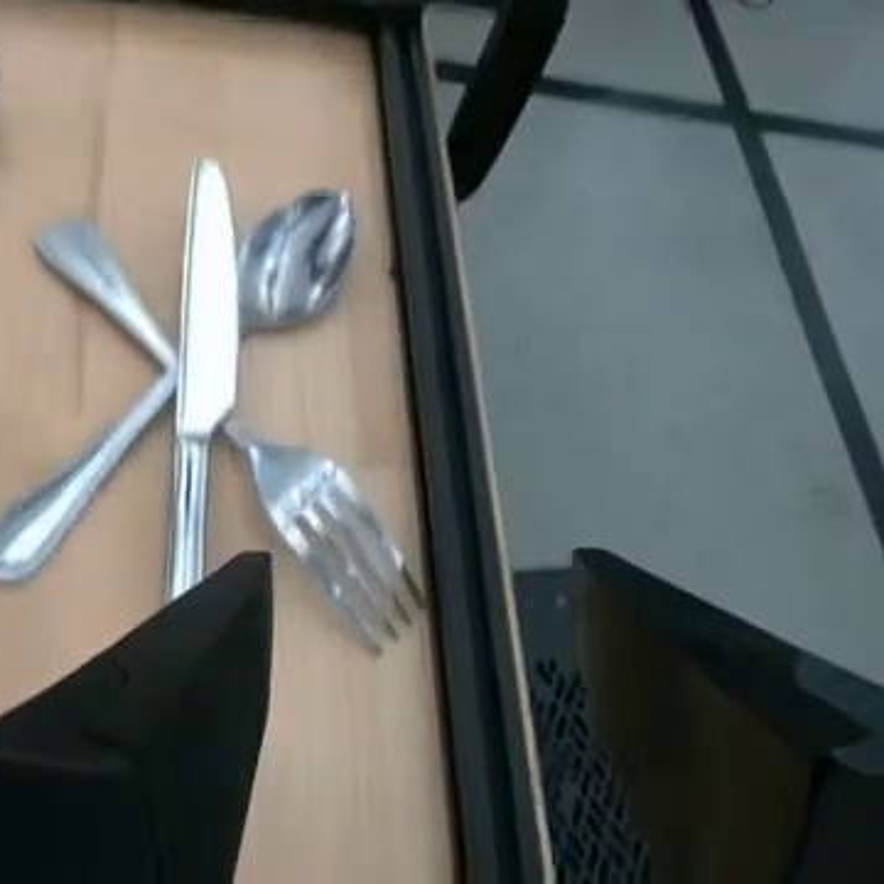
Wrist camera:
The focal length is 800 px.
* **TCP to the slim shiny silver utensil handle @ [18, 548] along tool axis:** 12 centimeters
* **distance, fingertips to the knife @ [207, 340]:** 19 centimeters
* **L/R of the slim shiny silver utensil handle @ [18, 548] w.r.t. gripper:** left
* **distance from fingertips to the spoon @ [295, 254]:** 21 centimeters
